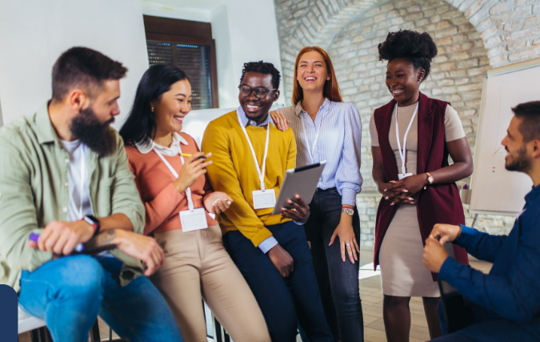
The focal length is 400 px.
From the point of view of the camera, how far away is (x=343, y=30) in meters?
5.60

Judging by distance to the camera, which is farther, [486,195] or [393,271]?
[486,195]

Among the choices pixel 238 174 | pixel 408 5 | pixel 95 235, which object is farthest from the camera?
pixel 408 5

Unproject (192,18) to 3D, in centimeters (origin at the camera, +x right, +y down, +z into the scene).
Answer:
(-86, -169, 438)

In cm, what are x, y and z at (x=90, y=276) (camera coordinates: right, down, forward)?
(-49, 29, 109)

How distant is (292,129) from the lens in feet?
7.19

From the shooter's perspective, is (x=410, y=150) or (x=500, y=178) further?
(x=500, y=178)

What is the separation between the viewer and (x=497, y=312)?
1270 mm

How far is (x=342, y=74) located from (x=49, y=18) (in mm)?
3979

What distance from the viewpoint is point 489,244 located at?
5.02 ft

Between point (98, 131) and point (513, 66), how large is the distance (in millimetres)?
2805

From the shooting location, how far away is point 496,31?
12.4 feet

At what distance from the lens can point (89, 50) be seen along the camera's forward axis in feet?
3.90

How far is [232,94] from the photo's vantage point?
173 inches

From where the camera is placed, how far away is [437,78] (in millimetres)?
4910

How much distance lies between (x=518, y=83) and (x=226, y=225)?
232 centimetres

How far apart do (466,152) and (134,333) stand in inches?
67.8

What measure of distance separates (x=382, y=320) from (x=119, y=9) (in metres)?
3.14

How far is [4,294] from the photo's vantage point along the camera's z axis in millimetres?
1154

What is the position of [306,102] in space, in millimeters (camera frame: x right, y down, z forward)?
(207, -383, 2229)

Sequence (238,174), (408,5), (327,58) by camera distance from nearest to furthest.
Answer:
(238,174), (327,58), (408,5)

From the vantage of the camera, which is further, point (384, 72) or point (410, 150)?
point (384, 72)

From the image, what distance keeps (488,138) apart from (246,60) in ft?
8.45
